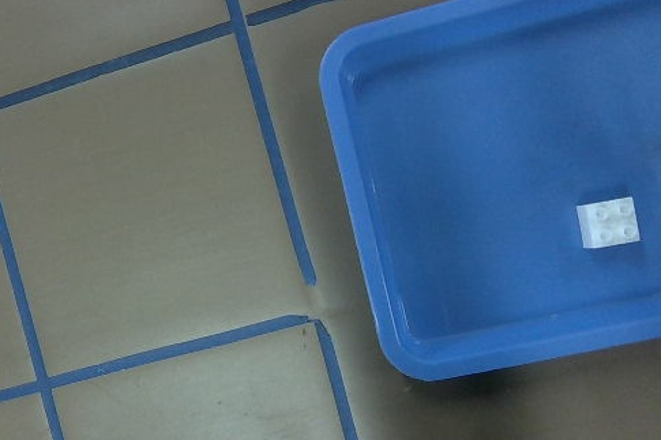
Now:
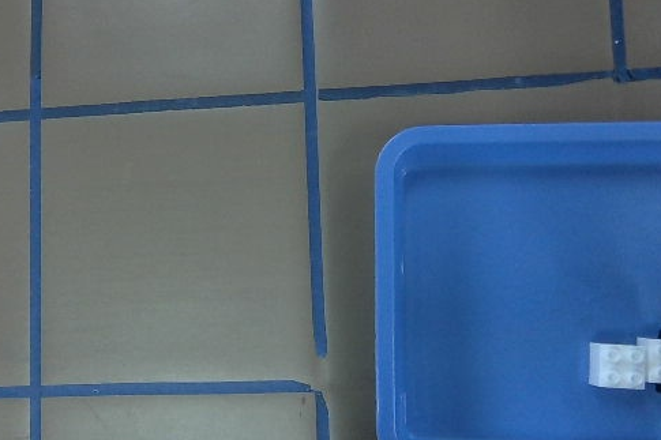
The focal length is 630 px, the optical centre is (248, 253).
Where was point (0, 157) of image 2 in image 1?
out of view
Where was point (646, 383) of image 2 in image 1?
[640, 233]
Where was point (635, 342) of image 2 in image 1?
[621, 195]
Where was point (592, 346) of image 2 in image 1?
[578, 210]
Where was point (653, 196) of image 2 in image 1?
[612, 40]
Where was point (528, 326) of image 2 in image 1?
[510, 205]
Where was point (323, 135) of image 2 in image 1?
[261, 61]
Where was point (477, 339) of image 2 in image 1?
[462, 230]
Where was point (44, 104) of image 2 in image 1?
out of view
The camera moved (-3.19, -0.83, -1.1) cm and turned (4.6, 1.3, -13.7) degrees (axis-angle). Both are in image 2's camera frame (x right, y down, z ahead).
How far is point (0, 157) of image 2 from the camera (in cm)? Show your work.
In image 1: out of view, so can't triangulate
Depth: about 56.0 cm
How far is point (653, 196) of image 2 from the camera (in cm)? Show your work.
In image 1: (612, 40)
Lens distortion: small
Corrected for the turn = (612, 40) rotated by (-4.6, -1.3, 13.7) degrees = (620, 184)
Shift in x = 620 - 653 = -33 px
Pixels from centre = 620 - 248 = 372 px
Depth = (focal length * move right - pixels from centre * move ahead) / shift = (630 * (-3.19) - 372 * (-1.1)) / (-33) = (-2009.7 - (-409.2)) / (-33) = -1600.5 / (-33) = 48.5 cm
